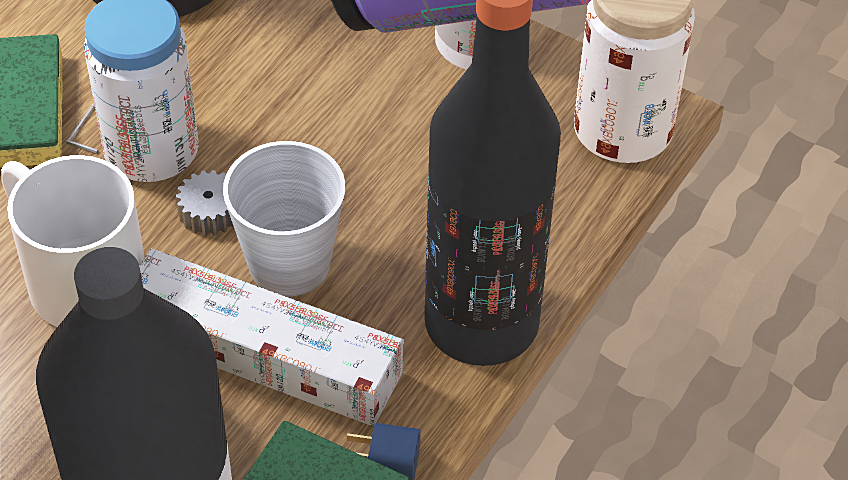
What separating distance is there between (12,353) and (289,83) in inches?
11.53

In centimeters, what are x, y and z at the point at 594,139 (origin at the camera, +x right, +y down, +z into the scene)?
(11.9, -7.0, 127.4)

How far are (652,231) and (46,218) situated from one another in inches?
53.03

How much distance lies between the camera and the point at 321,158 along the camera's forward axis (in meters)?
1.183

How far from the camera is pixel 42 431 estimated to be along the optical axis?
114.3 centimetres

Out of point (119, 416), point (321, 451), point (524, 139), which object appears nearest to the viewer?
point (119, 416)

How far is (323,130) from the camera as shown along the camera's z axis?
1.301 m

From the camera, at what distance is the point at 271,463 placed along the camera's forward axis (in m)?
1.100

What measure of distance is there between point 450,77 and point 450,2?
262mm

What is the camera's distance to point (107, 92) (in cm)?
119.7

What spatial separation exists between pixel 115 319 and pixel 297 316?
323 mm

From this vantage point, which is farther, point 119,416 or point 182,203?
point 182,203

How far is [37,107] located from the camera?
4.189 feet

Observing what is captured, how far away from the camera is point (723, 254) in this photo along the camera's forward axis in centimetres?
240.8

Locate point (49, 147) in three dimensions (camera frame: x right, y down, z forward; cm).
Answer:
(-25.9, -6.4, 126.3)

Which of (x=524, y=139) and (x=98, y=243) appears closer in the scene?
(x=524, y=139)

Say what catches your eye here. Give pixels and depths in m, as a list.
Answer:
- cup (285,203): 1.221 m
- bottle (130,382): 0.855 m

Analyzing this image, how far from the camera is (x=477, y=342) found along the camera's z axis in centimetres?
115.9
